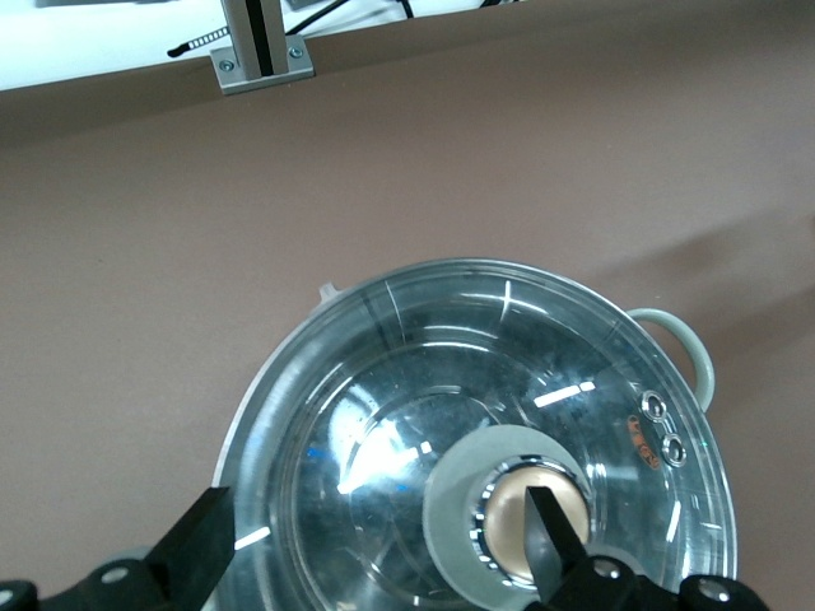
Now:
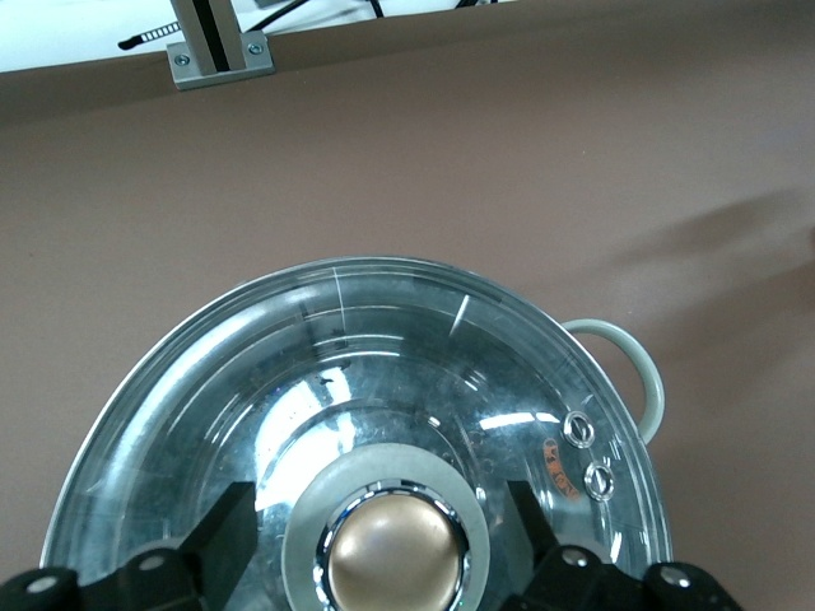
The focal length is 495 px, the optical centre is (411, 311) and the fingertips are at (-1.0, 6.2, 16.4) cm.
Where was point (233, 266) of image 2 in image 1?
[292, 265]
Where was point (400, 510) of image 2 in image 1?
[537, 479]
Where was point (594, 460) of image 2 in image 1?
[667, 432]
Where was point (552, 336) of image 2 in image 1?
[618, 325]
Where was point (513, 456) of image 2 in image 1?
[604, 431]
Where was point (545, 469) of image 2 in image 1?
[631, 441]
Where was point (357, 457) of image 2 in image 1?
[479, 439]
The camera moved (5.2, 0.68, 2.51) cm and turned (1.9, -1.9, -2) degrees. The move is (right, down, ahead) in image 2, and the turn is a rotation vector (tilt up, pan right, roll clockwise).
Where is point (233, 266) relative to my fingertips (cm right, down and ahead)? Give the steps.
In image 1: (292, 265)
Lens distortion: small
Without the rotation = (292, 265) rotated by (-1.9, 1.9, 2) degrees = (311, 278)
Disparity in x = 311 - 233 = 78 px
Pixels from centre = 311 - 411 = -100 px
Depth = (focal length × move right - pixels from centre × move ahead) / disparity = (495 × 5.2 - (-100) × 2.51) / 78 = (2574 - (-251)) / 78 = 2825 / 78 = 36.2 cm
Right of the camera = (x - centre x) × depth / focal length = (233 - 411) × 36.2 / 495 = -13.0 cm
Down from the camera = (y - centre y) × depth / focal length = (266 - 311) × 36.2 / 495 = -3.3 cm
Offset = (right, down, depth) - fingertips = (-13.0, -3.3, 36.2) - (-1.0, 6.2, 16.4) = (-12.0, -9.5, 19.8) cm
If I closed now, would that point be between the fingertips? no
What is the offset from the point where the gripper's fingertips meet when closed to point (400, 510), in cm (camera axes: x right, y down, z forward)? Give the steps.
In image 1: (537, 479)
Lens distortion: small
Without the rotation = (537, 479) rotated by (-1.9, 1.9, 2) degrees = (550, 504)
Disparity in x = 550 - 400 = 150 px
Pixels from centre = 550 - 411 = 139 px
Depth = (focal length × move right - pixels from centre × move ahead) / disparity = (495 × 5.2 - 139 × 2.51) / 150 = (2574 - 348.89) / 150 = 2225.11 / 150 = 14.8 cm
Right of the camera = (x - centre x) × depth / focal length = (400 - 411) × 14.8 / 495 = -0.3 cm
Down from the camera = (y - centre y) × depth / focal length = (510 - 311) × 14.8 / 495 = 5.9 cm
Offset = (right, down, depth) - fingertips = (-0.3, 5.9, 14.8) - (-1.0, 6.2, 16.4) = (0.7, -0.3, -1.6) cm
If I closed now, would that point be between the fingertips? yes
